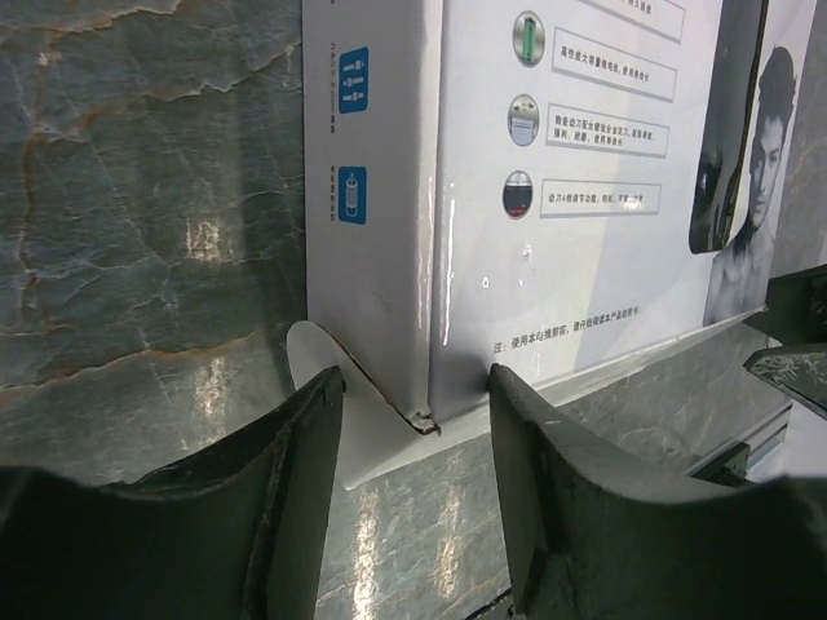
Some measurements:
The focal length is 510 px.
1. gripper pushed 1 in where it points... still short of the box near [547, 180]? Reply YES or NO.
YES.
